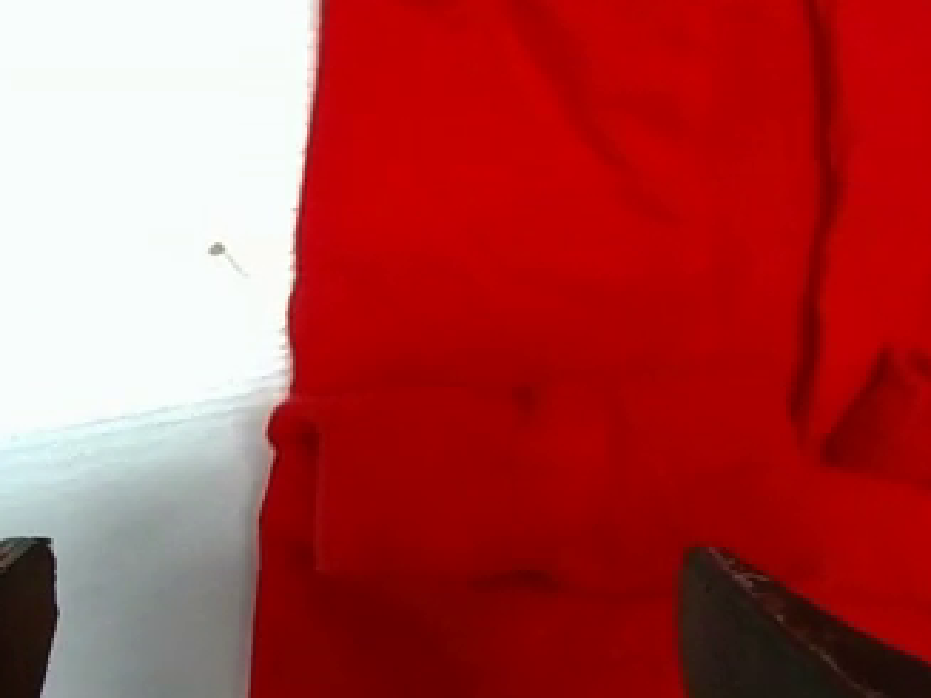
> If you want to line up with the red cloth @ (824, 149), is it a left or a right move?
right
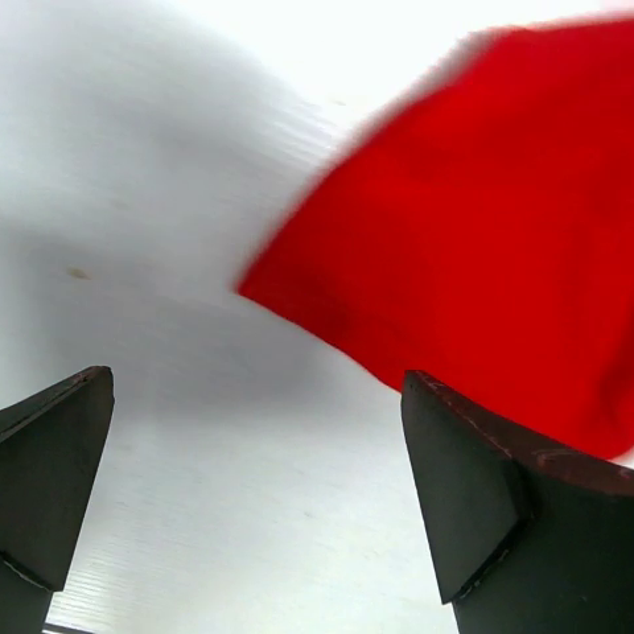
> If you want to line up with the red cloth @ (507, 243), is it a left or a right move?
right
